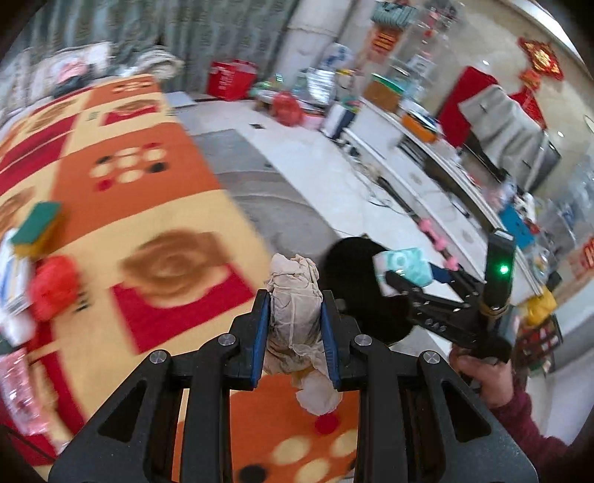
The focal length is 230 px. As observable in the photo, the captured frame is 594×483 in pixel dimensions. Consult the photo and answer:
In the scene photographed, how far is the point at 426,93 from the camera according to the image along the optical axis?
136.0cm

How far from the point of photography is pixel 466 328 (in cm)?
15.1

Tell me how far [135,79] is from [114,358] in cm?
95.6

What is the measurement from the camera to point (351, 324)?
89 mm

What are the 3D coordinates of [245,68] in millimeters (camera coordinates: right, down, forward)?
(-429, -1549, 1570)

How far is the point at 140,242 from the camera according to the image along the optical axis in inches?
9.78

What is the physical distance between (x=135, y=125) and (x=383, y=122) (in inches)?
61.66

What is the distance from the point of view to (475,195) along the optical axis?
107.4 cm

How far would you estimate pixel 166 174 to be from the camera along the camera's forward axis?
12.88 inches

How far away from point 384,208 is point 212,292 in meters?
1.376

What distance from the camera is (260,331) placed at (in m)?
0.084

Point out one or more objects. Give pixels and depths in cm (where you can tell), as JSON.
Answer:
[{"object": "pink packet", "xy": [19, 386]}, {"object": "crumpled beige paper wad", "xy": [295, 297], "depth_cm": 11.3}, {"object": "low white cabinet", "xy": [426, 185], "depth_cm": 136.5}, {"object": "red mesh ball", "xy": [54, 285]}, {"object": "green-yellow sponge", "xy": [37, 227]}, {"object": "tissue pack", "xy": [402, 261], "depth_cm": 26.0}]

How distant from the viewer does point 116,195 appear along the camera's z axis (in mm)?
270

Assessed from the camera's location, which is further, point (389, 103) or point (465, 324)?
point (389, 103)

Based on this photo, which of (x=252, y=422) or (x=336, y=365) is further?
(x=252, y=422)

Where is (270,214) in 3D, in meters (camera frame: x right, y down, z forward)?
(-0.108, -0.129, 1.035)

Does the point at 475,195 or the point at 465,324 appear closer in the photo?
the point at 465,324

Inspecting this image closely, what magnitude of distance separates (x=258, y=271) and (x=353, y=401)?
0.669ft
